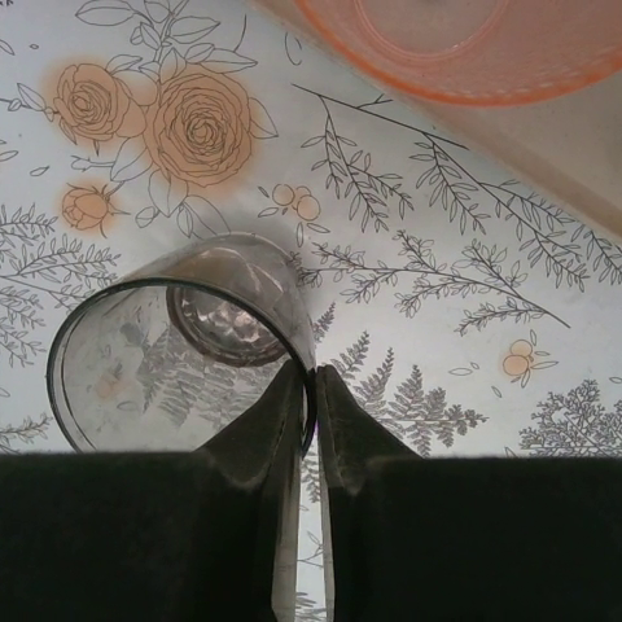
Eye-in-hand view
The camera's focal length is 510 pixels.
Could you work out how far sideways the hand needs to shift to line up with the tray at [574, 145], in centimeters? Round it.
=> right: 9
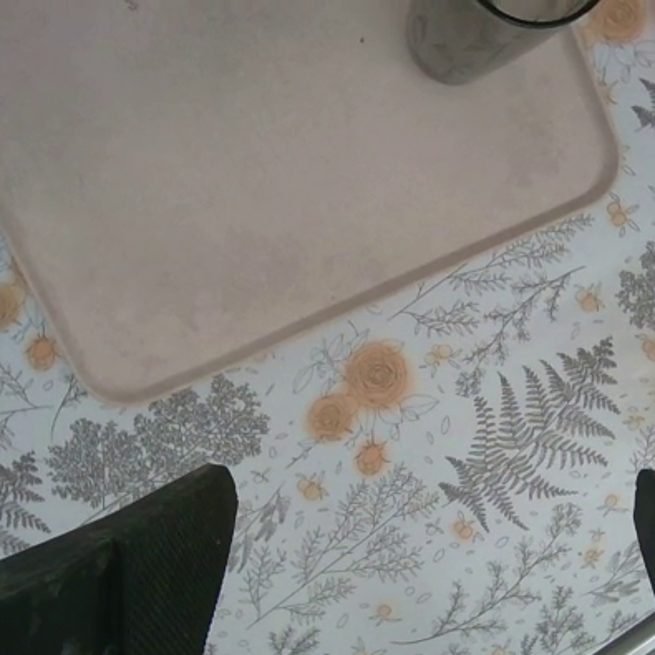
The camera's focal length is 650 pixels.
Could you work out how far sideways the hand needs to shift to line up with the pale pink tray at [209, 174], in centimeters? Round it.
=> left: 14
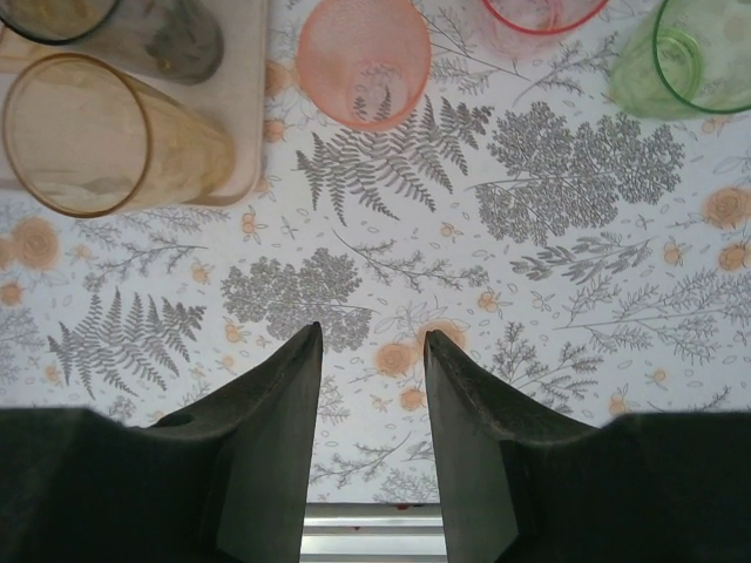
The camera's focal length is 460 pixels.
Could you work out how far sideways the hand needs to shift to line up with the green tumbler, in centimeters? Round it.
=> right: 22
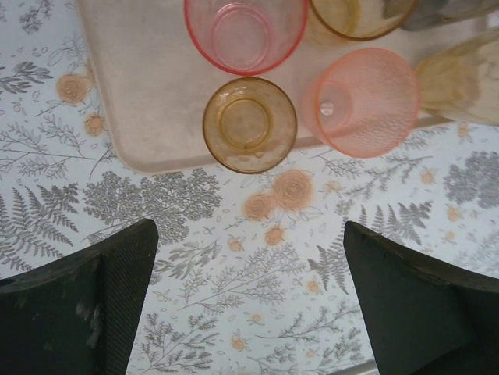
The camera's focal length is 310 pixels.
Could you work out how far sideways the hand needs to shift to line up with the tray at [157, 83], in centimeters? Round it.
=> left: 9
